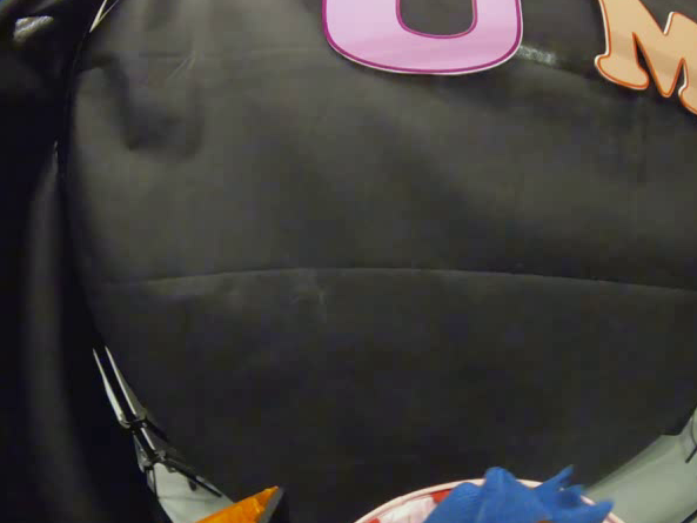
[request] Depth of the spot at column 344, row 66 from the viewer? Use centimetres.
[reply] about 41.7 centimetres
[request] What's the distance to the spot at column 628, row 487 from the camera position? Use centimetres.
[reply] about 53.5 centimetres
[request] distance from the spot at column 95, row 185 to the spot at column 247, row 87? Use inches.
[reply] about 9.3 inches
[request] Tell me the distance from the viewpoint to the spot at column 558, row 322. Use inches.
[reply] about 18.3 inches
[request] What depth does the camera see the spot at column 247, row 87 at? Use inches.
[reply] about 16.4 inches
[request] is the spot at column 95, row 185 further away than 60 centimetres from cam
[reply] no
